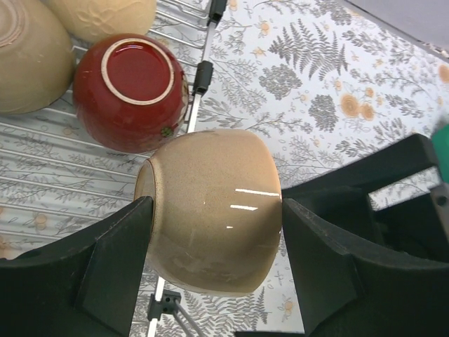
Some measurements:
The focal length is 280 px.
If I flick the red bowl seen at 130,92 sideways toward whichever left-or-right border of the image is closest, does it go right or left? -> Left.
Which thirds line would the red bowl seen at 130,92 have to cross the centre of the frame to reach: right or left? -> Right.
